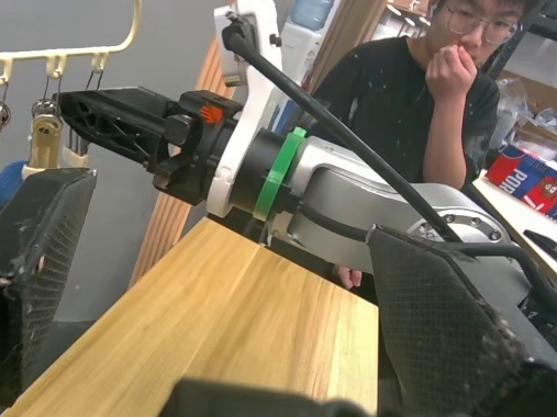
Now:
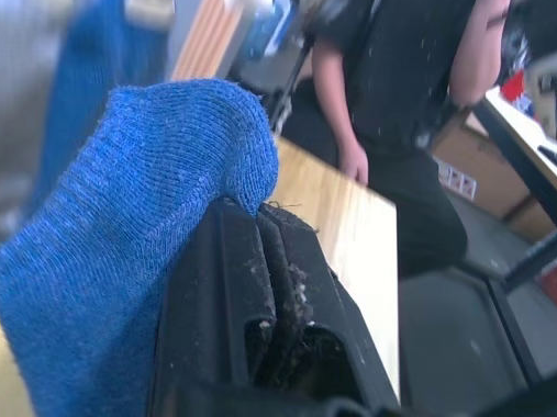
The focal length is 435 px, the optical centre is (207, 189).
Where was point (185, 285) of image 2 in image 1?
on the gripper
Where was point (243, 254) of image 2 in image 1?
on the gripper
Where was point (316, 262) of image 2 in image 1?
on the gripper
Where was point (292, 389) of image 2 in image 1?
on the gripper
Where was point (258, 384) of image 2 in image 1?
on the gripper
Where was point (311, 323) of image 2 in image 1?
on the gripper
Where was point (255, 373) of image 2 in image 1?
on the gripper
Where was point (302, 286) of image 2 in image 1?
on the gripper
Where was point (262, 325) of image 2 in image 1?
on the gripper
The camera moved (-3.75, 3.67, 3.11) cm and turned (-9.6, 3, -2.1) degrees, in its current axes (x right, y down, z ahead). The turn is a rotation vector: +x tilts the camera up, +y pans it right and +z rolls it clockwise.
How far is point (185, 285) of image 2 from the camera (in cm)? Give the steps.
Same point in image 1: it moves with the camera, so can't triangulate
Estimated depth ≈ 6.6 cm
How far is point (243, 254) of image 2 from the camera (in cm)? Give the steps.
Same point in image 1: it moves with the camera, so can't triangulate
Estimated depth ≈ 6.8 cm
